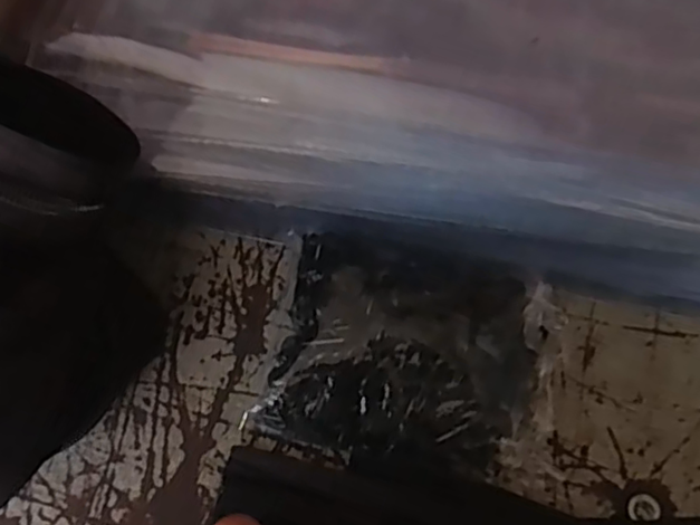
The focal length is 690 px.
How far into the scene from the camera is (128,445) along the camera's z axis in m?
0.27

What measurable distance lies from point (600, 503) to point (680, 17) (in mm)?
190

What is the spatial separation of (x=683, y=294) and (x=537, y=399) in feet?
0.26

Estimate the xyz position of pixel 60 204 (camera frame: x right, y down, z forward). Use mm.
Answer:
(-84, -17, 197)

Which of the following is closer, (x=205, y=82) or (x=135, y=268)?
(x=205, y=82)

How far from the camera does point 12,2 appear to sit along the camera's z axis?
0.27 meters

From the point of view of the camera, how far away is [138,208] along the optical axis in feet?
0.95

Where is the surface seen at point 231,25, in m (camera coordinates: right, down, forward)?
(-0.046, -0.091, 0.264)

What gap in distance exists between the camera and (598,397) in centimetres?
28.1

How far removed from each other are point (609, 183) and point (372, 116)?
9.0cm

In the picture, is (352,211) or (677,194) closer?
(677,194)

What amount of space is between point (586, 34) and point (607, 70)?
18 millimetres

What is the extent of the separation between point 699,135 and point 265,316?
0.18m

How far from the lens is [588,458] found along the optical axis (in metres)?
0.27

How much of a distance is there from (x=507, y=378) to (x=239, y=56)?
15.9 cm

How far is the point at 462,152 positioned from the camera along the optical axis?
25.7 centimetres

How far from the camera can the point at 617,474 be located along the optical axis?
27.2cm

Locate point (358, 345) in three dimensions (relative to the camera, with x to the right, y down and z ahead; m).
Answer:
(0.003, 0.031, 0.256)

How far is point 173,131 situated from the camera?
0.26m

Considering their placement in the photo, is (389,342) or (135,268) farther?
(135,268)

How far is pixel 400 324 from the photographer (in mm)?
256
